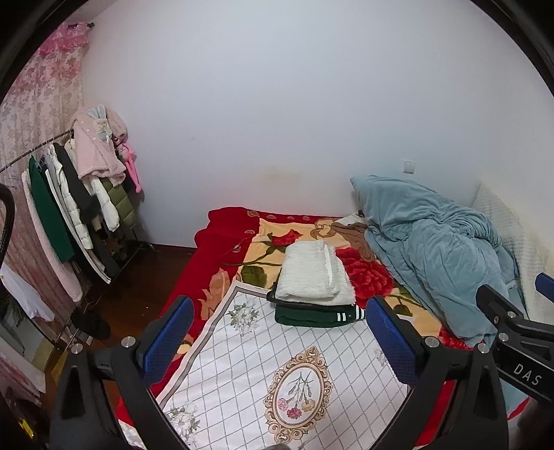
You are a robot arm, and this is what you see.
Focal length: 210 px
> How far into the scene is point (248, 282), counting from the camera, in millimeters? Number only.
1003
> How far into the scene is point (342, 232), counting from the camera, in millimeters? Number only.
1285
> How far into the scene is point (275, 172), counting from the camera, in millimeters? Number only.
1340
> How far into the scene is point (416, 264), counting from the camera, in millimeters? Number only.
834
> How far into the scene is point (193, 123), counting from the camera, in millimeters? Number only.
1204
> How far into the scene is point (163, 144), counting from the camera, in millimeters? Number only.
1313
